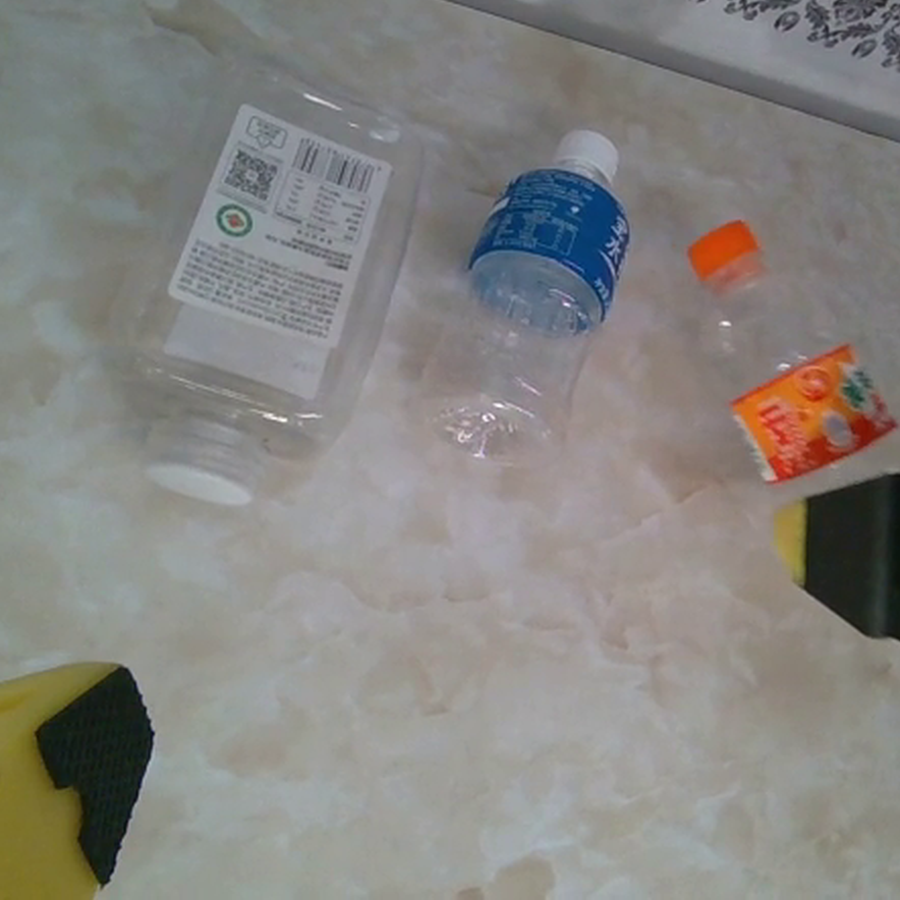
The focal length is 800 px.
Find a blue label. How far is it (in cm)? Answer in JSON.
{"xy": [556, 216], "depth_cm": 33.1}
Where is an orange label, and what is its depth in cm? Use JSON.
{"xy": [823, 410], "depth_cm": 32.3}
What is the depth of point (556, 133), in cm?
42.5
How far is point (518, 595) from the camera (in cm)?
34.2
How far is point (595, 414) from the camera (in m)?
0.38
